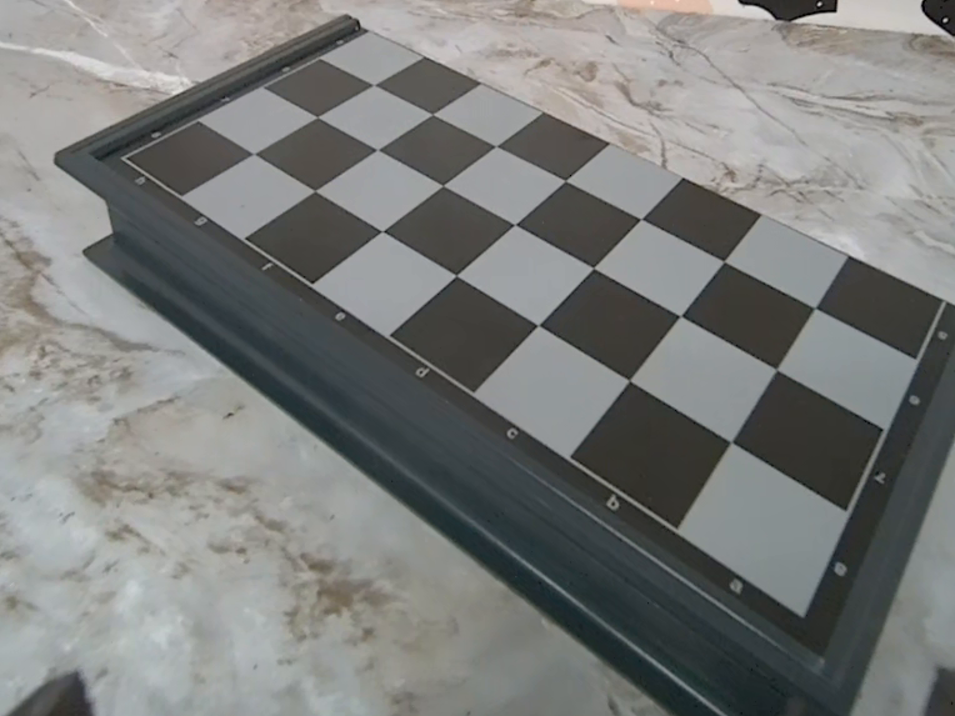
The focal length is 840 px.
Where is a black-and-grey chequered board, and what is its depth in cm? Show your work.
Position in the image: (648, 328)
Opposite edges: (181, 124), (885, 477)
Size in pixels = √((885 - 181)² + (477 - 124)²) = 788 px
Actual size ≈ 22.5 cm
Depth = focal length · actual size / size in pixels = 840 · 22.5 / 788 = 24.0 cm
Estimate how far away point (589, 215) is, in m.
0.254
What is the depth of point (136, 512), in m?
0.213
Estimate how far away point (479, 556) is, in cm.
20.7
